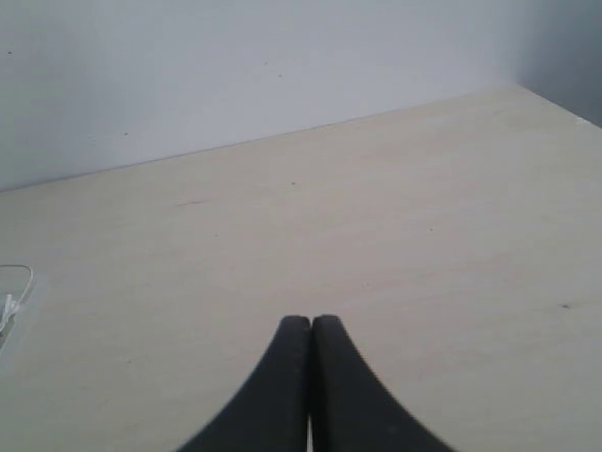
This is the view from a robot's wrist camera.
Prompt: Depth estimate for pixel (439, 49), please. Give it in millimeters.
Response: 668 mm

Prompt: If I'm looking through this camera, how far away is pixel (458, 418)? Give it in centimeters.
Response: 31.0 cm

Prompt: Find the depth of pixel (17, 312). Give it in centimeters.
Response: 45.6 cm

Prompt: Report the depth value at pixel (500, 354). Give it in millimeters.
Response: 343 mm

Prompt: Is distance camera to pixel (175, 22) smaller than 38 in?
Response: yes

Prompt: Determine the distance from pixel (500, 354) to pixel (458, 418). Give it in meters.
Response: 0.059 m

